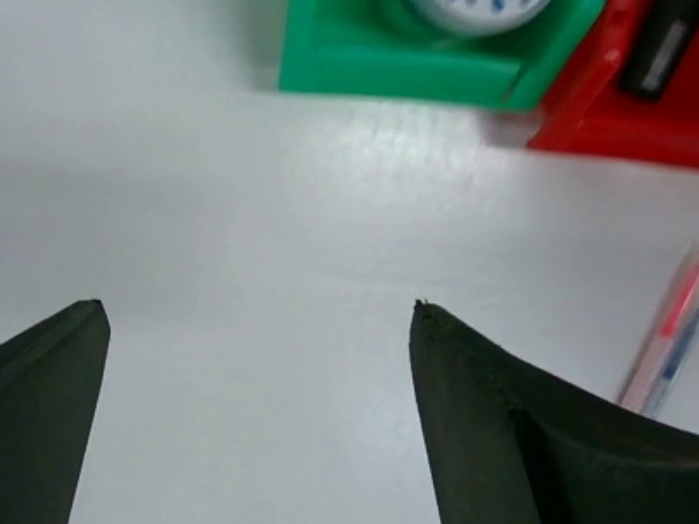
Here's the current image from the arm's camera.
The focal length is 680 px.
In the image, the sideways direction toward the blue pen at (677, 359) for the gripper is right.
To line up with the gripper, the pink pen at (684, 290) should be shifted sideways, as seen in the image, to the left.
